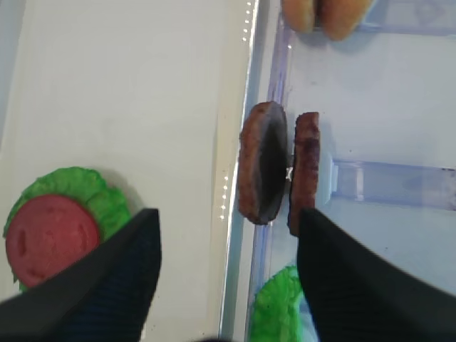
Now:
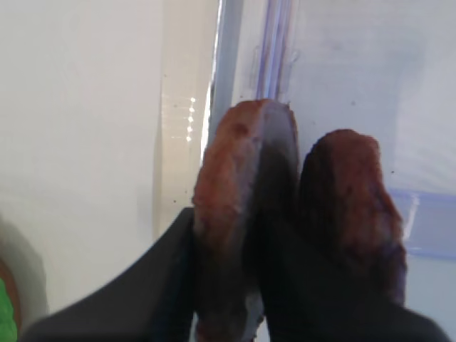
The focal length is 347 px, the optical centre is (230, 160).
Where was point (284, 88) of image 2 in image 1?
[285, 105]
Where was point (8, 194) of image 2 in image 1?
[133, 168]
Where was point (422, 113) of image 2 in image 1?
[364, 116]
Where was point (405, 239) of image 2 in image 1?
[363, 191]
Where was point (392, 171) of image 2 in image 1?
[350, 150]
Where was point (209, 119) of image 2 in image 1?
[243, 123]
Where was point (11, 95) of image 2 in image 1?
[141, 114]
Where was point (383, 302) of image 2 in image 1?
on the gripper
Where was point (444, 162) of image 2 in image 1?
[381, 143]
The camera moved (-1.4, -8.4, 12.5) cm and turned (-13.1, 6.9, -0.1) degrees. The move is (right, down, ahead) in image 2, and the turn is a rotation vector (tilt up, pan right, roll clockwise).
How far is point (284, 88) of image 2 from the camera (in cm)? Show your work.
Match in image 1: (285, 105)
Lens distortion: small
Without the rotation = (285, 105) rotated by (13.1, -6.9, 0.1) degrees = (245, 20)
Parallax in y = 20 - 88 = -68 px
Pixels from centre = 20 - 160 = -140 px
Depth = (focal length · move down - pixels from centre · move ahead) / parallax = (347 · (-8.4) - (-140) · 12.5) / (-68) = (-2914.8 - (-1750)) / (-68) = -1164.8 / (-68) = 17.1 cm
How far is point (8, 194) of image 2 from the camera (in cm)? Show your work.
Match in image 1: (133, 168)
Lens distortion: small
Without the rotation = (133, 168) rotated by (13.1, -6.9, 0.1) degrees = (83, 86)
Parallax in y = 86 - 194 = -108 px
Pixels from centre = 86 - 160 = -74 px
Depth = (focal length · move down - pixels from centre · move ahead) / parallax = (347 · (-8.4) - (-74) · 12.5) / (-108) = (-2914.8 - (-925)) / (-108) = -1989.8 / (-108) = 18.4 cm
